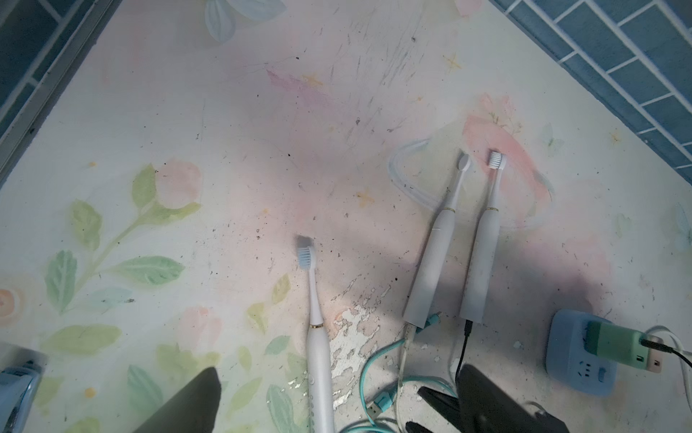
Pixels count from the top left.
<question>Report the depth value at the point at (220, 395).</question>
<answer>about 3.7 inches</answer>
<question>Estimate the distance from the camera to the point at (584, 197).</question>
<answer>about 14.9 inches</answer>
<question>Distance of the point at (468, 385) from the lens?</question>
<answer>about 3.3 inches</answer>
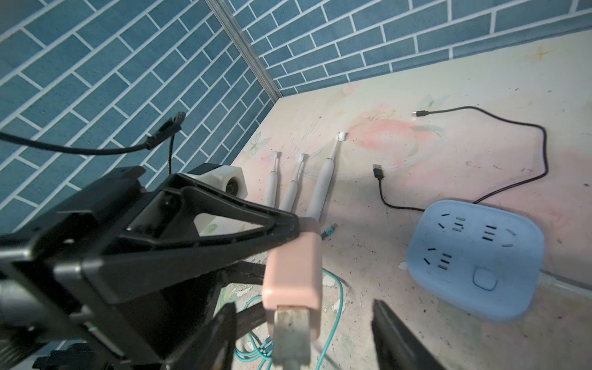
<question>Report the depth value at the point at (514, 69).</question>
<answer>about 12.9 inches</answer>
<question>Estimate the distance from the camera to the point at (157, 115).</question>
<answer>about 21.8 inches</answer>
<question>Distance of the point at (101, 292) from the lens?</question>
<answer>about 3.1 inches</answer>
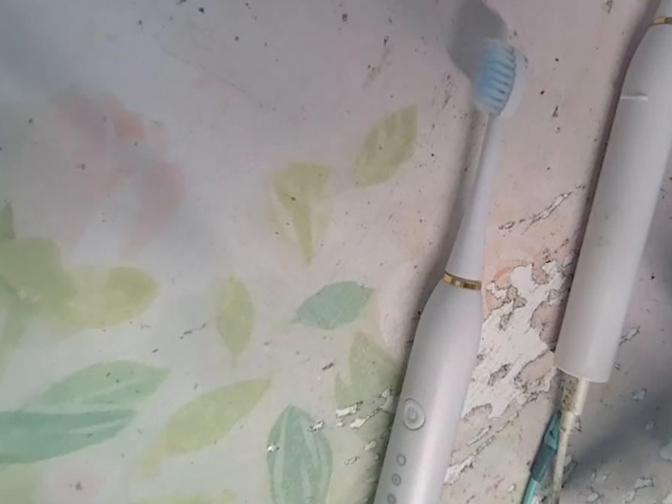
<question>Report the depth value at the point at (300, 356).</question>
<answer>about 7.1 inches</answer>
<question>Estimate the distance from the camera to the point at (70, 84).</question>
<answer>about 5.8 inches</answer>
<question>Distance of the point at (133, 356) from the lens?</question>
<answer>about 6.6 inches</answer>
